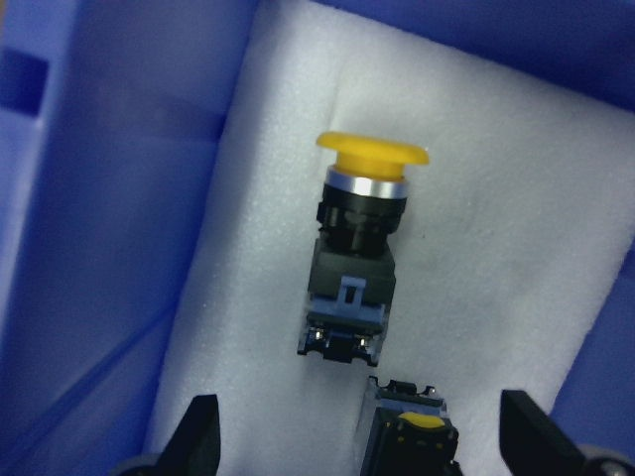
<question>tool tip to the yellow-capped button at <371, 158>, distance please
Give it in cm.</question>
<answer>approx 8.5 centimetres</answer>
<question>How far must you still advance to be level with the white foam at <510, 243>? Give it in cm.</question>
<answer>3.5 centimetres in the pointing direction.</answer>
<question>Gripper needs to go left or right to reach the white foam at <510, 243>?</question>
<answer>Right, that's it.</answer>
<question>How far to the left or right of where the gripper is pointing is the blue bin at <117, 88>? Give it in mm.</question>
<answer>About 56 millimetres left, I think.</answer>
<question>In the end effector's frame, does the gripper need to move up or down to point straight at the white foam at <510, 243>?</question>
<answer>Move the gripper up.</answer>
